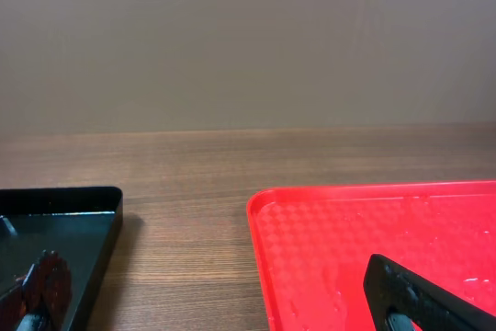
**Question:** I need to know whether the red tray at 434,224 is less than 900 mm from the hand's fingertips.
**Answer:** Yes

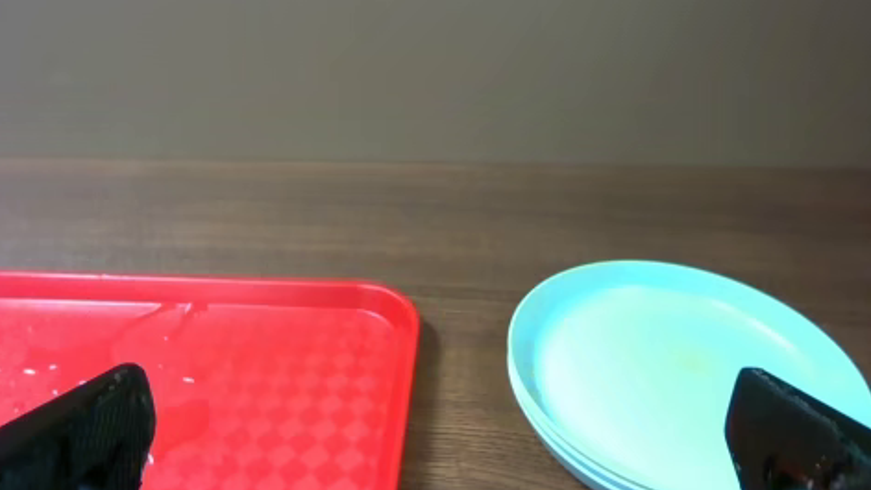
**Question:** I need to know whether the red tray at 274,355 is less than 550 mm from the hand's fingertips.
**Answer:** Yes

